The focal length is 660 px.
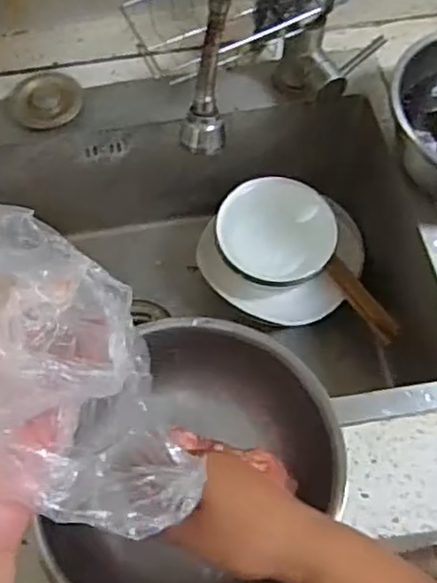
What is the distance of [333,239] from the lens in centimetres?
77.4

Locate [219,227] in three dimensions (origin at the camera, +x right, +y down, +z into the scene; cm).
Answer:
(0.0, -7.5, 77.2)

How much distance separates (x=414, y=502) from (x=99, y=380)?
384 millimetres

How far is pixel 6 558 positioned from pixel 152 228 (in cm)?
63.7

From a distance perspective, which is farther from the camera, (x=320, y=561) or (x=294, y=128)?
(x=294, y=128)

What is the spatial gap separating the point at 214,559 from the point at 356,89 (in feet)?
1.951

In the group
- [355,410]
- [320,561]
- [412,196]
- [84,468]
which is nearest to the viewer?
[84,468]

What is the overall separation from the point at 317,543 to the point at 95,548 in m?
0.202

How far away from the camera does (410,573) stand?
34.2cm

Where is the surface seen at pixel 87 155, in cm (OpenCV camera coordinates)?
(-15.9, -16.4, 78.2)

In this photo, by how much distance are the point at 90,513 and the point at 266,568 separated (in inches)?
4.27

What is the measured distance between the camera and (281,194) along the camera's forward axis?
0.781 m

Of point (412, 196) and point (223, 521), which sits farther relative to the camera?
point (412, 196)

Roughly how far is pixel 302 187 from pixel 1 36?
0.395m

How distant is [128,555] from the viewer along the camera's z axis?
49.2 centimetres

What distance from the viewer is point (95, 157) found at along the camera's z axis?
2.584 feet

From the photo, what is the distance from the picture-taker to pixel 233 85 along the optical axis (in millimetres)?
796

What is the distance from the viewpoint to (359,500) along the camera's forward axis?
564mm

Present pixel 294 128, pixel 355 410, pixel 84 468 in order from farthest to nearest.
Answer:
pixel 294 128 > pixel 355 410 > pixel 84 468

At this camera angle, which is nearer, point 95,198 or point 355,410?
point 355,410

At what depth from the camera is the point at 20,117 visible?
2.418 ft

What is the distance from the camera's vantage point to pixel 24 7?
0.743m

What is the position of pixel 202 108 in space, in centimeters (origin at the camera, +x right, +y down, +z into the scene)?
(-1.5, -15.5, 55.5)
